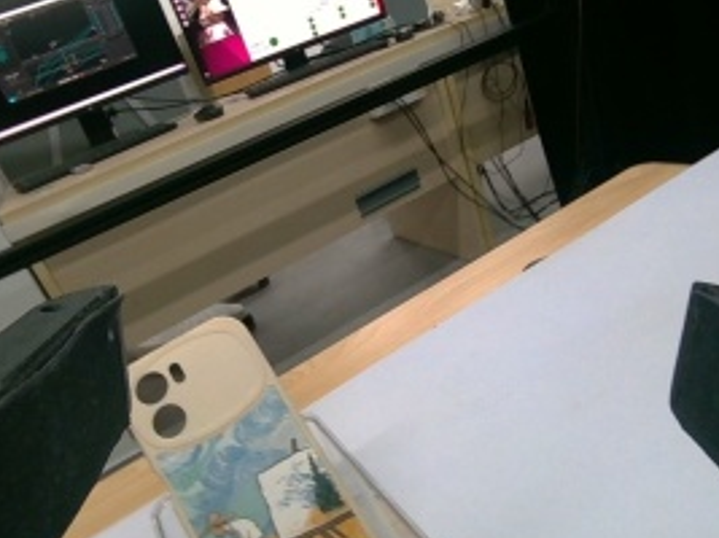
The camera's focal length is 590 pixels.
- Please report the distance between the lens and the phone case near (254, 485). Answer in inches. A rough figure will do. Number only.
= 12
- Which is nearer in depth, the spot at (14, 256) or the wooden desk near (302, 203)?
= spot at (14, 256)
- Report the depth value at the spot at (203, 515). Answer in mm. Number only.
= 291
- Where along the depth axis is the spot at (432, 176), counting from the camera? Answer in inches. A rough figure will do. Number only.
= 69
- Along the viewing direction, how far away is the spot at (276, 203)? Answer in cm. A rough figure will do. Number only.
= 153
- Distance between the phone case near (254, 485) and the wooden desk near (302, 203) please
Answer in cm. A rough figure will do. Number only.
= 131
